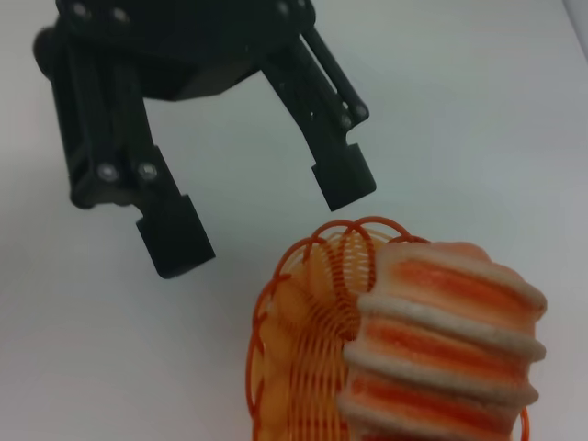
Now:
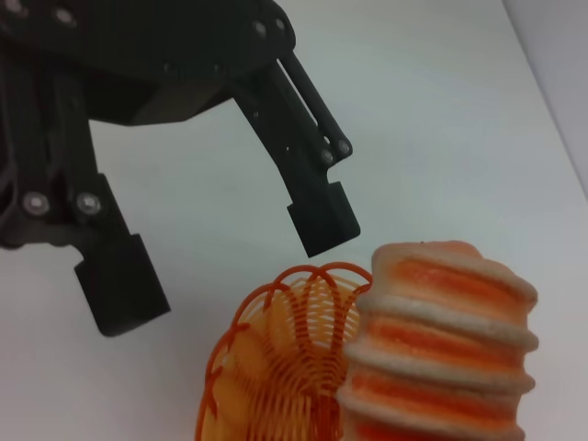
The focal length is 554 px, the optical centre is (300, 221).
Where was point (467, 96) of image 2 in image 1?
[501, 45]
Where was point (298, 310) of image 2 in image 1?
[334, 262]
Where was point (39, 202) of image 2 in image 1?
[109, 171]
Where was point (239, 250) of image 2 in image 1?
[277, 206]
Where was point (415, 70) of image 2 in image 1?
[448, 20]
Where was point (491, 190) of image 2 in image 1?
[524, 141]
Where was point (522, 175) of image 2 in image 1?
[556, 125]
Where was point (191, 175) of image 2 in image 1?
[230, 137]
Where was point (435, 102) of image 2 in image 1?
[468, 53]
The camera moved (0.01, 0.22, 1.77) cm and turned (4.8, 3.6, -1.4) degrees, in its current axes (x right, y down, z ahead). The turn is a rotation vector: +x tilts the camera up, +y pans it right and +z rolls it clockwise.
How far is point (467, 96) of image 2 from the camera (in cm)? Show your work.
Same point in image 1: (501, 45)
Lens distortion: small
With the camera's turn undone = (501, 45) rotated by (-4.8, -3.6, 1.4) degrees = (462, 102)
Parallax in y = 102 - 96 = 6 px, too small to triangulate
Depth by eye ≈ 47.7 cm
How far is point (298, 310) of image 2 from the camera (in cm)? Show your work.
Same point in image 1: (334, 262)
Lens distortion: small
With the camera's turn undone = (334, 262) rotated by (-4.8, -3.6, 1.4) degrees = (298, 309)
Parallax in y = 309 - 310 = -1 px, too small to triangulate
Depth by eye ≈ 27.0 cm
